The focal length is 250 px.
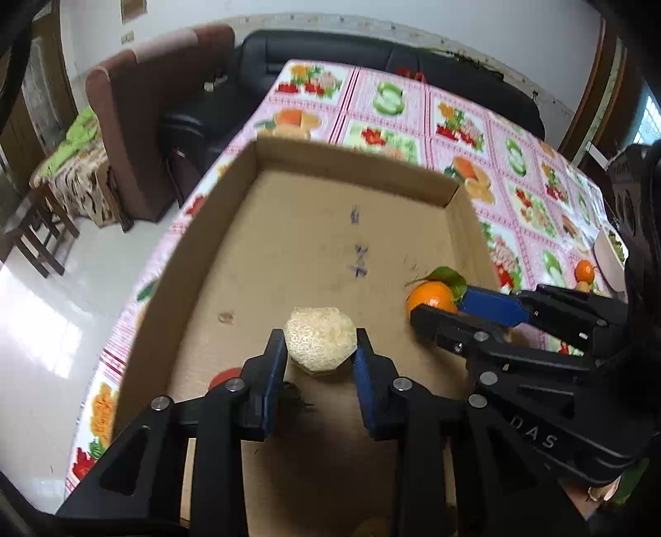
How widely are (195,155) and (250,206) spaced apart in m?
1.028

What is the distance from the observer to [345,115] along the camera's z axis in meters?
0.302

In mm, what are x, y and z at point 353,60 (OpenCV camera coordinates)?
(181, -1075, 965)

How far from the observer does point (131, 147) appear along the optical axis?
80.1 centimetres

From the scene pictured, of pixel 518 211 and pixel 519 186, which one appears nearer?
pixel 518 211

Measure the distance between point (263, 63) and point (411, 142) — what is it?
1.279 meters

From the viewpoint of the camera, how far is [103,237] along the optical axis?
113.0 cm

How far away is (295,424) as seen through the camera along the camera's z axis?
12.2 cm

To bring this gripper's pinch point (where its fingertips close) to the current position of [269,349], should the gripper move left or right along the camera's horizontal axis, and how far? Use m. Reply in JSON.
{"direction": "left", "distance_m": 0.020}

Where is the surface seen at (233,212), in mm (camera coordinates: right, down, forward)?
(-69, -48, 197)

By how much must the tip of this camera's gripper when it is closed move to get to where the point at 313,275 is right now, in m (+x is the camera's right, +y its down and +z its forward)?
(-0.003, -0.032, 0.044)

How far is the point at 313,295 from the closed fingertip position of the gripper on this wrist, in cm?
4.1

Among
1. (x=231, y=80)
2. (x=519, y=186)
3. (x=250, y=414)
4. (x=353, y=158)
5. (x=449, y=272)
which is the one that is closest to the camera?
(x=250, y=414)

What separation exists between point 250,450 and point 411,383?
97 millimetres

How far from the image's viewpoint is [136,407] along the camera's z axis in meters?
0.094

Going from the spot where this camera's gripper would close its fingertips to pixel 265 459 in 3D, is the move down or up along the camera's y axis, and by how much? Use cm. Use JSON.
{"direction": "down", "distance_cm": 6.8}

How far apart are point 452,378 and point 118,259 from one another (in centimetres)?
149.0

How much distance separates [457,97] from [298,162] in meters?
0.359

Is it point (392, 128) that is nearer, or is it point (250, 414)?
point (250, 414)

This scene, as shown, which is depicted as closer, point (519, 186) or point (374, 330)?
point (374, 330)

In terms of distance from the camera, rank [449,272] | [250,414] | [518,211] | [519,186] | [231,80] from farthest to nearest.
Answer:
1. [231,80]
2. [519,186]
3. [518,211]
4. [449,272]
5. [250,414]

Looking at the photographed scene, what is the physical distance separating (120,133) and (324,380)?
118.5cm

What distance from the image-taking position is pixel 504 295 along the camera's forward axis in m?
0.119

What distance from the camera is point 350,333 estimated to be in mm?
105

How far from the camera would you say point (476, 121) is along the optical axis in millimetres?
320

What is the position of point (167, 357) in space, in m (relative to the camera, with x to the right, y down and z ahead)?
(-0.088, 0.051, 0.126)

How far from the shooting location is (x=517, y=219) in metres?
0.251
